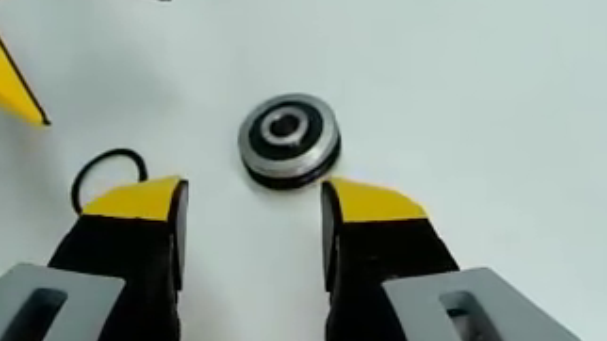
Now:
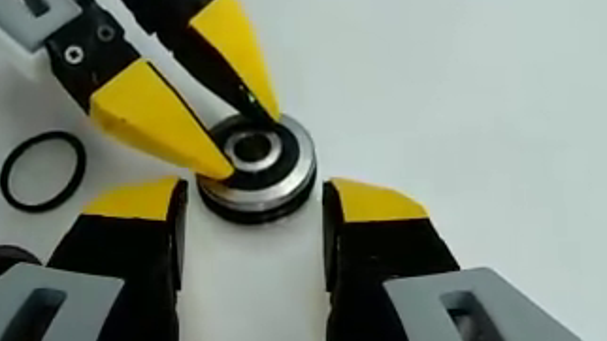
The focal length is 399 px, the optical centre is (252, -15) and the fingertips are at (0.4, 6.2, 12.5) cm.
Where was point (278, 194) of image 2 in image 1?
[310, 160]
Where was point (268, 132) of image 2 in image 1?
[296, 111]
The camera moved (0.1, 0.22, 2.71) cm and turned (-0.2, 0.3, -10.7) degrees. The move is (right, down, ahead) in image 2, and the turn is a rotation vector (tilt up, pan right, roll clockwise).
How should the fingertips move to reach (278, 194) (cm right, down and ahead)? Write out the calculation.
Same point in image 1: (310, 160)
Lens distortion: too large to triangulate
Estimated depth ≈ 11.3 cm
Right of the camera ≈ 0.8 cm
Down from the camera ≈ 6.6 cm
Offset = (right, down, depth) - fingertips = (0.8, 6.6, 11.3) - (0.4, 6.2, 12.5) = (0.4, 0.4, -1.2) cm
Between the fingers? yes
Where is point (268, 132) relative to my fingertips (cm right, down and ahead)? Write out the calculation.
Same point in image 1: (296, 111)
Lens distortion: too large to triangulate
Estimated depth ≈ 13.2 cm
Right of the camera ≈ 0.5 cm
Down from the camera ≈ 5.1 cm
Offset = (right, down, depth) - fingertips = (0.5, 5.1, 13.2) - (0.4, 6.2, 12.5) = (0.1, -1.1, 0.7) cm
Between the fingers? maybe
